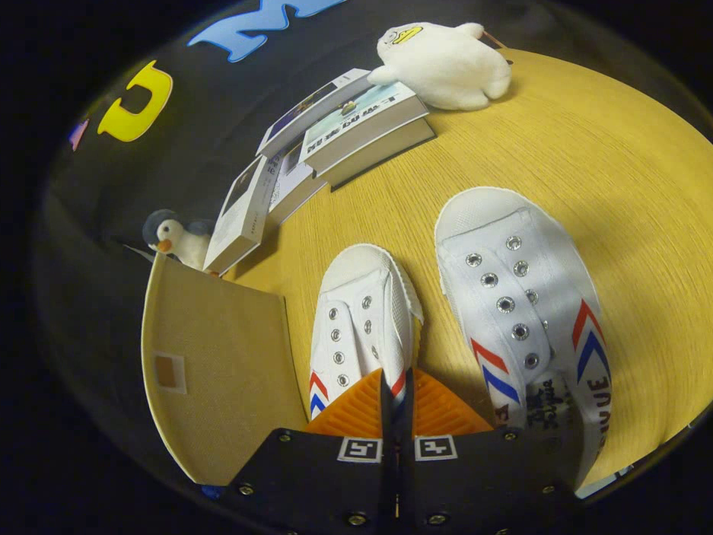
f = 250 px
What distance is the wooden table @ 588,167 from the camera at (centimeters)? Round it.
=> 13 centimeters
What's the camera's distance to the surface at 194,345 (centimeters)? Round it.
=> 18 centimeters
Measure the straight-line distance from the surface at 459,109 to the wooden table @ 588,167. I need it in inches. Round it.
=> 7 inches
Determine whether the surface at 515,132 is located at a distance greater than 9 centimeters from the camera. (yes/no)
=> yes
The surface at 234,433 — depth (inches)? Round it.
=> 6 inches
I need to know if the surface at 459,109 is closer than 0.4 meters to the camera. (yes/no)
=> yes
